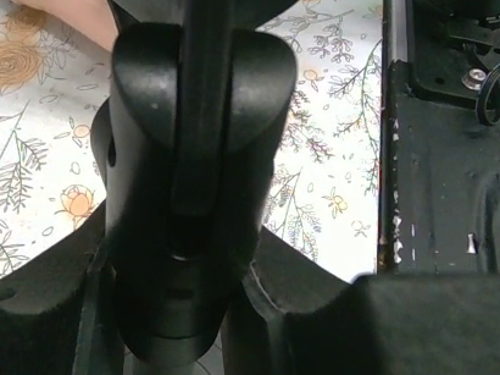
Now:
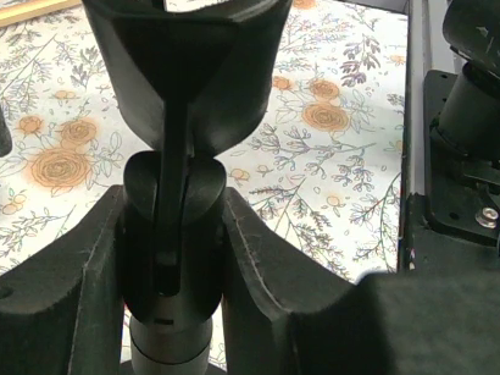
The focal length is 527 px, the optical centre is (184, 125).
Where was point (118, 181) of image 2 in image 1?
[74, 72]
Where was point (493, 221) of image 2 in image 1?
[480, 83]
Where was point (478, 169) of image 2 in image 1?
[465, 29]
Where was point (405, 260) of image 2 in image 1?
[388, 131]
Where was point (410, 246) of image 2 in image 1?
[393, 116]
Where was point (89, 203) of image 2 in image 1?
[43, 99]
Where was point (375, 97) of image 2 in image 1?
out of view
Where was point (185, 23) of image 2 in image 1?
moved
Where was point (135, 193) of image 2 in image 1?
moved
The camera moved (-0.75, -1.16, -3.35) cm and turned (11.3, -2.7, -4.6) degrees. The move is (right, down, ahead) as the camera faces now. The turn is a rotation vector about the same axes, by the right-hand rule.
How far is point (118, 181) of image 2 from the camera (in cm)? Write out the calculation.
Same point in image 1: (74, 72)
Lens distortion: small
With the camera's turn undone = (74, 72) rotated by (-11.3, 2.7, 4.6) degrees = (100, 169)
Parallax in x = 100 − 118 = -18 px
Pixels from centre = 100 − 184 = -84 px
Depth = (focal length × move right − pixels from centre × move ahead) ÷ parallax = (527 × (-0.75) − (-84) × (-3.35)) ÷ (-18) = (-395.25 − 281.4) ÷ (-18) = -676.65 ÷ (-18) = 37.6 cm
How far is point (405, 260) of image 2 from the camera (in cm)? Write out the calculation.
Same point in image 1: (388, 131)
Lens distortion: small
With the camera's turn undone = (388, 131) rotated by (-11.3, 2.7, 4.6) degrees = (417, 256)
Parallax in x = 417 − 405 = 12 px
Pixels from centre = 417 − 184 = 233 px
Depth = (focal length × move right − pixels from centre × move ahead) ÷ parallax = (527 × (-0.75) − 233 × (-3.35)) ÷ 12 = (-395.25 − (-780.55)) ÷ 12 = 385.3 ÷ 12 = 32.1 cm
